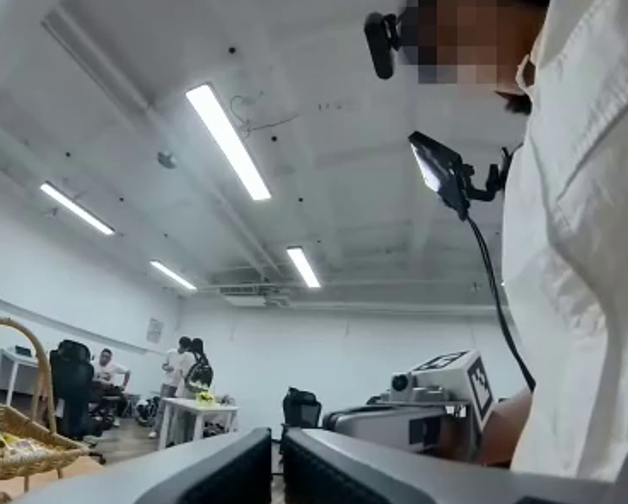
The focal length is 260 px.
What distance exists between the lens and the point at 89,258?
3.916 m

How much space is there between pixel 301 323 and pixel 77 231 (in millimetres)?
4861

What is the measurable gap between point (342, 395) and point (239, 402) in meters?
2.074

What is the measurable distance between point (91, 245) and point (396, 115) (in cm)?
547.0

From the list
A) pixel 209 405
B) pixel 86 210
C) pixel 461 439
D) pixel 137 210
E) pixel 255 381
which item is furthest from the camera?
pixel 255 381

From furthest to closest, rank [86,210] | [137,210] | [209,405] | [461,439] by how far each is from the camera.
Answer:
[137,210], [86,210], [209,405], [461,439]

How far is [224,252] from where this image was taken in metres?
4.968

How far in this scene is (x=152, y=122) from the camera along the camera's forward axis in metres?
2.390

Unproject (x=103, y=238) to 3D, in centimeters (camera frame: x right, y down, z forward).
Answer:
(-403.5, -44.4, 408.9)

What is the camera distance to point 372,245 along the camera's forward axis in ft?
16.087

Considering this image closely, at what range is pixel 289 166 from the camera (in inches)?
132.90

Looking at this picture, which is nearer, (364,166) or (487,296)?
(364,166)

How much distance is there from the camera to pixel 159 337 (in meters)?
5.262

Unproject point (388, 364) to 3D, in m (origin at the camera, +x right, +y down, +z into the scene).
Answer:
(1.444, 2.053, 4.501)

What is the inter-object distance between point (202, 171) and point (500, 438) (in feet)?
11.550

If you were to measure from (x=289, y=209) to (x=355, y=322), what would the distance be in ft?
8.541

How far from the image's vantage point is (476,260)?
496.7cm

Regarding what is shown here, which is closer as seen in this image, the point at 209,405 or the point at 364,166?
the point at 209,405

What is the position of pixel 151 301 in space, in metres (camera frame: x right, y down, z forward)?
(-3.804, 1.051, 5.220)

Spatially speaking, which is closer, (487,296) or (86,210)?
(86,210)

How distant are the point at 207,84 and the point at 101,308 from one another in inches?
186.80

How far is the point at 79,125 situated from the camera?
2.369 metres

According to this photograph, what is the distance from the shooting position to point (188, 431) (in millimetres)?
2642
